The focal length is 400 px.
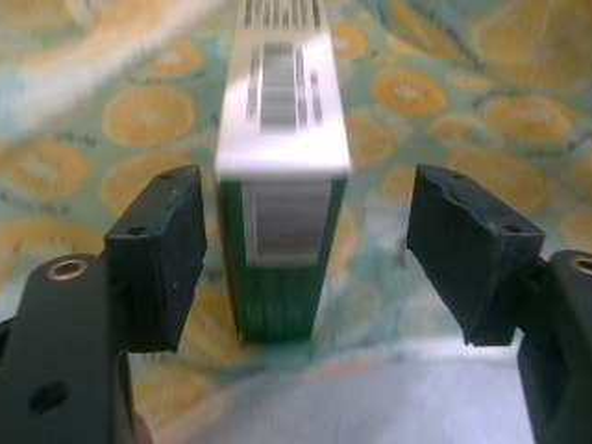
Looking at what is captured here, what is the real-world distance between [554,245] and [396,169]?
0.080 meters

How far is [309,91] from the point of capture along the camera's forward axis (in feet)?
0.319

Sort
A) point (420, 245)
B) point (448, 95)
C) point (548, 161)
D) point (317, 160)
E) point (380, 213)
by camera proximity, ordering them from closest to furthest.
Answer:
point (317, 160)
point (420, 245)
point (380, 213)
point (548, 161)
point (448, 95)

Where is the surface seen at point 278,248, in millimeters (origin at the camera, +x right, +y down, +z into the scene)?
(-5, 7, 102)

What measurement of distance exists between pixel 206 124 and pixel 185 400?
14.4 centimetres

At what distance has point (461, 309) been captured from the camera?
9.0cm

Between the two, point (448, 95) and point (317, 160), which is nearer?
point (317, 160)

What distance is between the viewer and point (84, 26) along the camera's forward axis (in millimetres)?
255

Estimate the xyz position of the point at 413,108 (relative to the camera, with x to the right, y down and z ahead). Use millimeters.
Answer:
(69, -67, 237)

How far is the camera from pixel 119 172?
0.192 metres

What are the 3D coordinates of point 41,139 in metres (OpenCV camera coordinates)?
(-0.129, -0.042, 0.198)

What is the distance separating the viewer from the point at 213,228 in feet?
0.581

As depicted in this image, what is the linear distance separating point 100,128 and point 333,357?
165 millimetres

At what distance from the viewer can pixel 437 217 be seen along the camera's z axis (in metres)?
0.099

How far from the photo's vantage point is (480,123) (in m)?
0.234

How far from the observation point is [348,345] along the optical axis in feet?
0.500

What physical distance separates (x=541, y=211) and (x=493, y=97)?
87mm

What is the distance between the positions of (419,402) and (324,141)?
0.347ft

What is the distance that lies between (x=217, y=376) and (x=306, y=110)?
97mm

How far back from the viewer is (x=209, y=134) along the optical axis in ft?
0.707

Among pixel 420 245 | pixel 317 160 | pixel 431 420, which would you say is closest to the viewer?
pixel 317 160

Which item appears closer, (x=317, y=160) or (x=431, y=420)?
(x=317, y=160)

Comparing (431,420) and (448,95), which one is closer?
(431,420)
